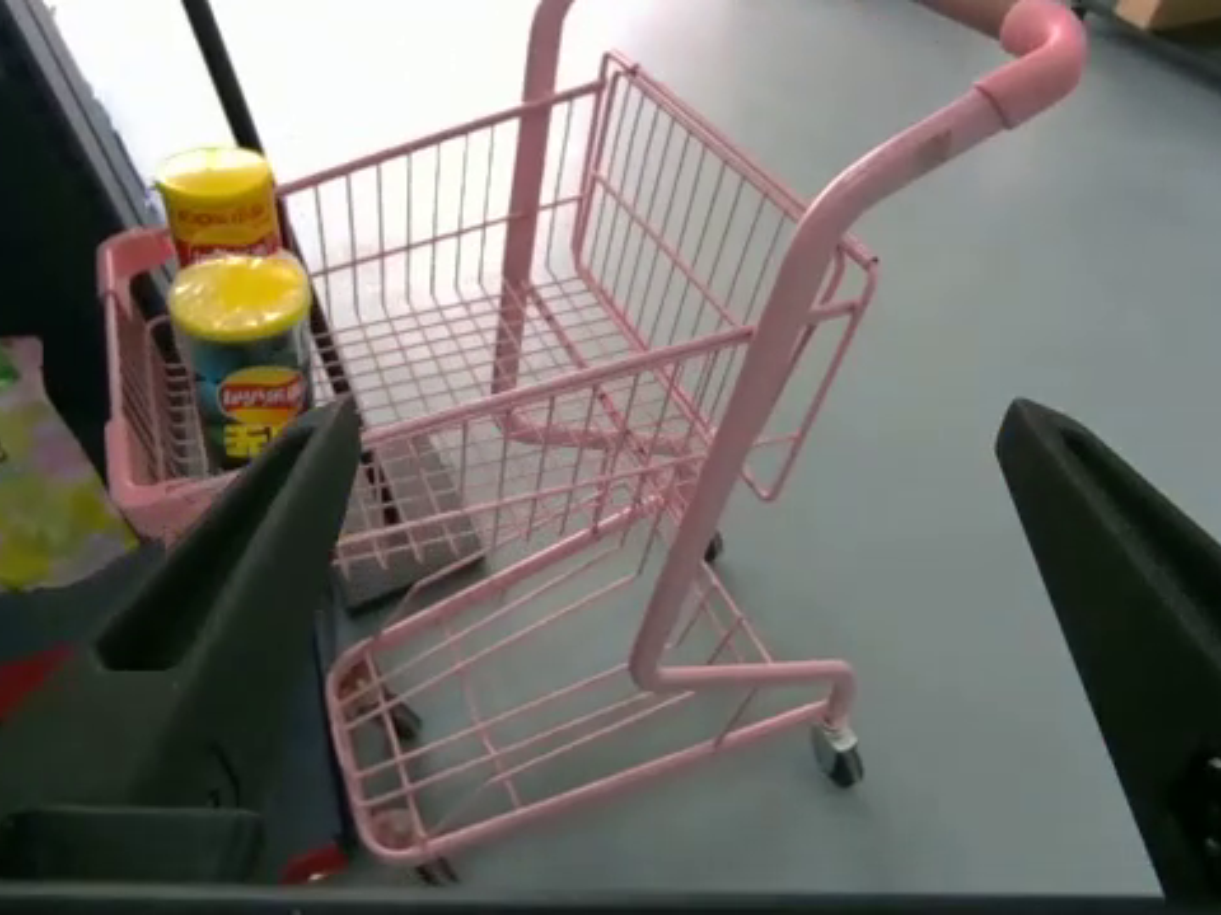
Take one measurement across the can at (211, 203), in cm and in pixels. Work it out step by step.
Physical size ≈ 6.4 cm
Endpoints: (167, 210), (272, 195)
Size in pixels = √((272 - 167)² + (210 - 195)²) = 106 px
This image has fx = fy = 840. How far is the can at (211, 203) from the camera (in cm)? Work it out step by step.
Depth = focal length × physical size / size in pixels = 840 × 6.4 / 106 = 50.7 cm
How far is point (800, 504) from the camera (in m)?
1.421
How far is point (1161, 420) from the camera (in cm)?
157.1
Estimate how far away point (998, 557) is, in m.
1.350
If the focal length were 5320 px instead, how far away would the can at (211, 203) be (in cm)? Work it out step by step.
Depth = focal length × physical size / size in pixels = 5320 × 6.4 / 106 = 321.2 cm
